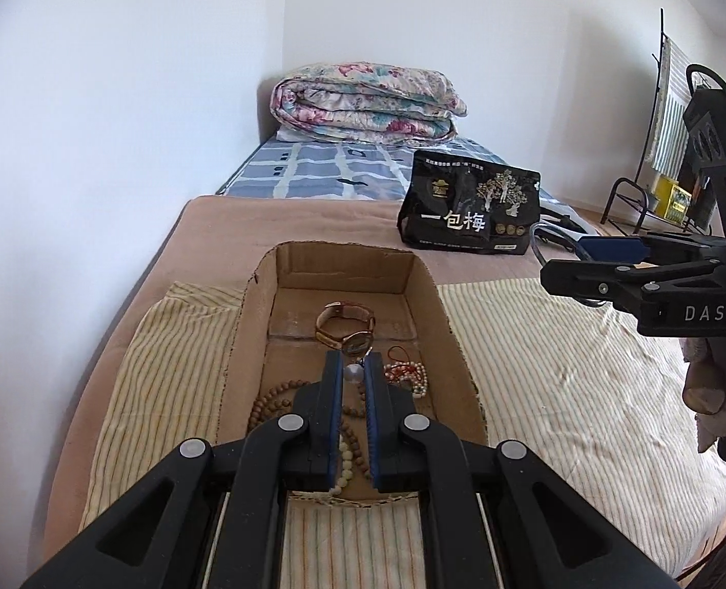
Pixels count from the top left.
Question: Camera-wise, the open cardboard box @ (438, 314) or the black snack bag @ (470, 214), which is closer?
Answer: The open cardboard box, by the look of it.

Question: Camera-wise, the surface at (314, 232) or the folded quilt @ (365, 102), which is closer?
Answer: The surface at (314, 232), by the look of it.

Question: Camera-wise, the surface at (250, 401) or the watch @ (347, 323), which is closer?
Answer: The surface at (250, 401), by the look of it.

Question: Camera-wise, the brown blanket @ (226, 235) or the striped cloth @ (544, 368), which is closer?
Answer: The striped cloth, by the look of it.

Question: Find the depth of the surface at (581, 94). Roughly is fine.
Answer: Approximately 134 centimetres.

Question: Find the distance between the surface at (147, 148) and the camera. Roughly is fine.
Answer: Its depth is about 35 centimetres.

